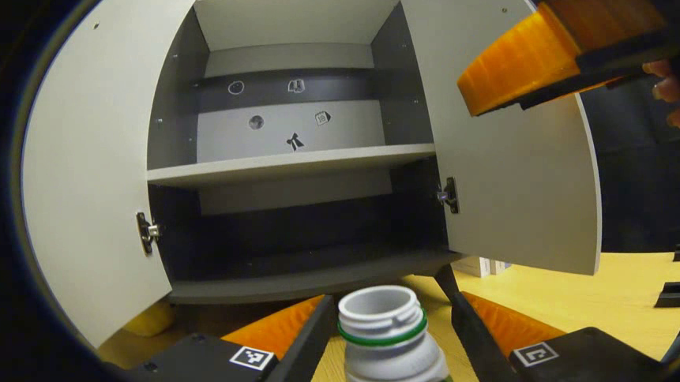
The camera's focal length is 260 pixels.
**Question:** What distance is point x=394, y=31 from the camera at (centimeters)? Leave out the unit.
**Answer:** 48.5

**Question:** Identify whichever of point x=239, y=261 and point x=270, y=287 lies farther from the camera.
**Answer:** point x=239, y=261

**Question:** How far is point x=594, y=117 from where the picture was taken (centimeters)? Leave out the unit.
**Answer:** 35.1

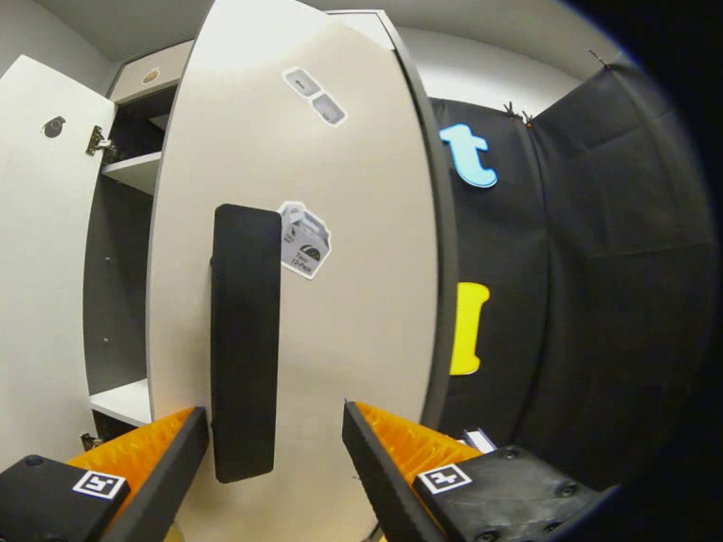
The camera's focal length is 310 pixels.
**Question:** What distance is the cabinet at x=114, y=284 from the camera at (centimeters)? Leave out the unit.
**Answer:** 37.9

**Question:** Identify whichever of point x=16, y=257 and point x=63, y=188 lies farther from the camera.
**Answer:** point x=63, y=188

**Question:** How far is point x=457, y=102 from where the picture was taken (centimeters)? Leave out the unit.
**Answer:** 98.6

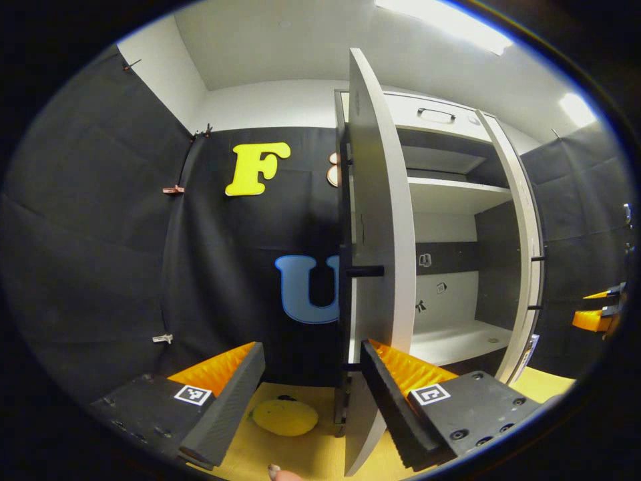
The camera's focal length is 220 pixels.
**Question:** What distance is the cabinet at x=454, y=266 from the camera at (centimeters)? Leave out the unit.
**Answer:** 61.6

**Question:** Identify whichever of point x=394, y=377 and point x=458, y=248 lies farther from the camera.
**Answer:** point x=458, y=248

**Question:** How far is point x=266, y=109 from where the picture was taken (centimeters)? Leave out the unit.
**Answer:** 111.1

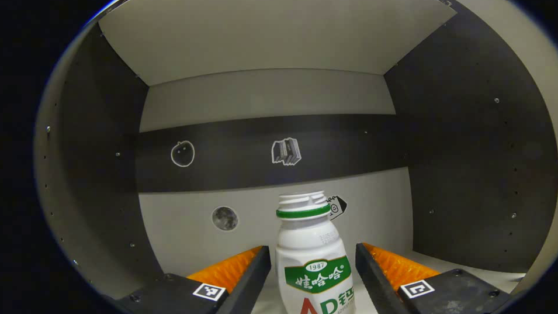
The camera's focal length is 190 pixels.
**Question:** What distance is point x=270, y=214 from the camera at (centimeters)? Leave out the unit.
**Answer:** 27.2

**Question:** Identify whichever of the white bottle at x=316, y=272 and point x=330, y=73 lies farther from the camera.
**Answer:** point x=330, y=73

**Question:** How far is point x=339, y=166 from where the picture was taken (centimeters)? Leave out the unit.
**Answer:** 28.5

